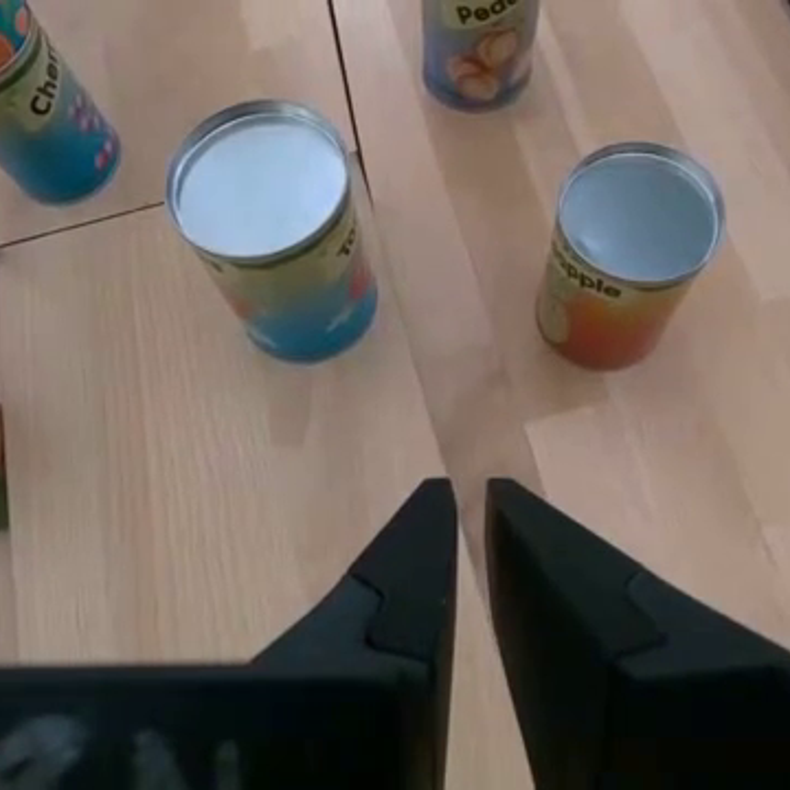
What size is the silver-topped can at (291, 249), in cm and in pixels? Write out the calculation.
True size ≈ 11.0 cm
Edges: (224, 113), (341, 349)
Apparent size = √((341 - 224)² + (349 - 113)²) = 263 px
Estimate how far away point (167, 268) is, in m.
0.358
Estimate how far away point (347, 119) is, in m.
0.437
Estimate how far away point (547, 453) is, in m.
0.360
